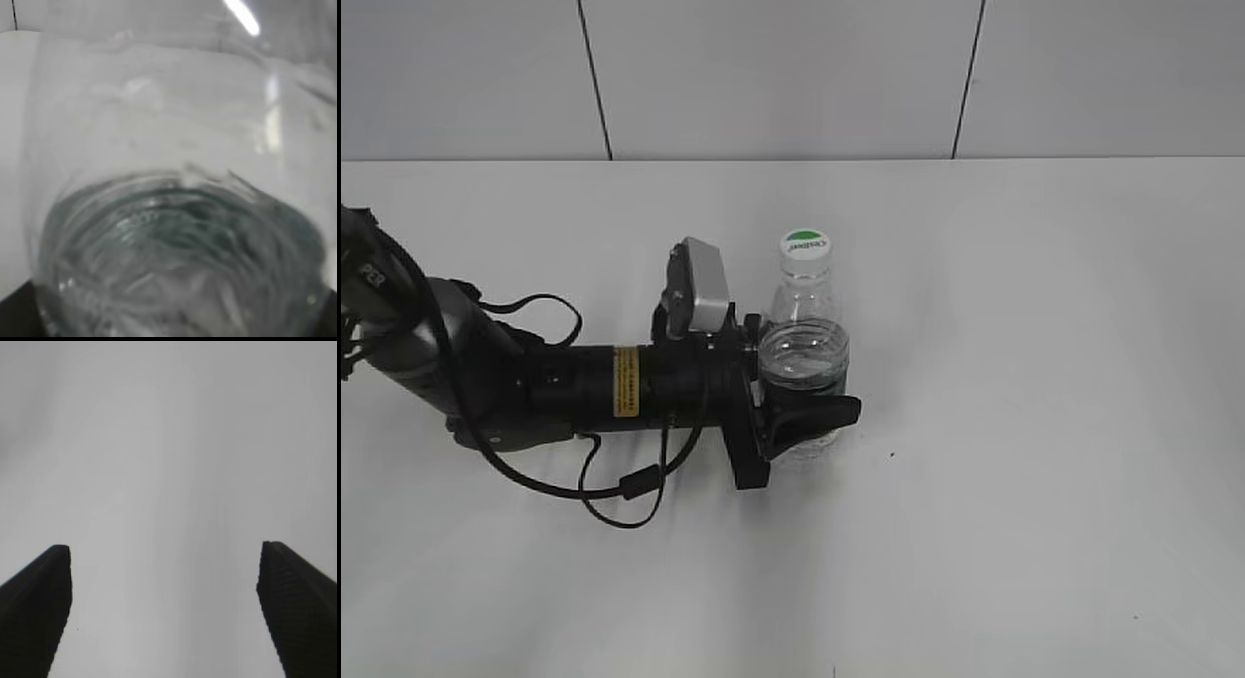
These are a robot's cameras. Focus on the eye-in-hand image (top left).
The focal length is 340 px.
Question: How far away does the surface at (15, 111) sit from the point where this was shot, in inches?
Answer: 12.6 in.

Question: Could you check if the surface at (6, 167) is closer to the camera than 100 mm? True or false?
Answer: False.

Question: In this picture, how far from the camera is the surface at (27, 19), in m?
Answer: 0.620 m.

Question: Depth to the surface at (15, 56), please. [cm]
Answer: 47.8 cm.

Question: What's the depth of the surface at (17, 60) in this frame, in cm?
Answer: 46.2 cm.

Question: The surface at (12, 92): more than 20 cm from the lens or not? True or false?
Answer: True.

